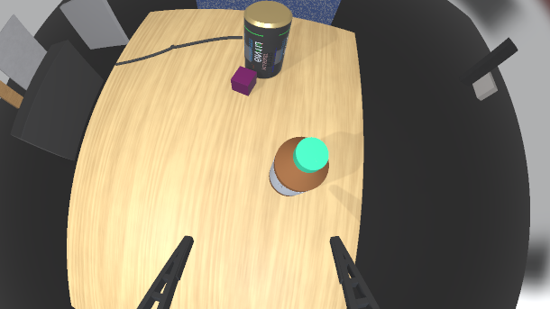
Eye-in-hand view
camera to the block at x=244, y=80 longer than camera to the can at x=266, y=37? yes
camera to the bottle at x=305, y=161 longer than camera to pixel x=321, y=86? no
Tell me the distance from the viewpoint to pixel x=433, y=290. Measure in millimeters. approx. 979 millimeters
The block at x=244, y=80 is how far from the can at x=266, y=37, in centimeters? approx. 8.0 centimeters
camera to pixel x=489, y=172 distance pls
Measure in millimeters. approx. 1323 millimeters
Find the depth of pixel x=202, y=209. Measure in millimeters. approx. 271 millimeters
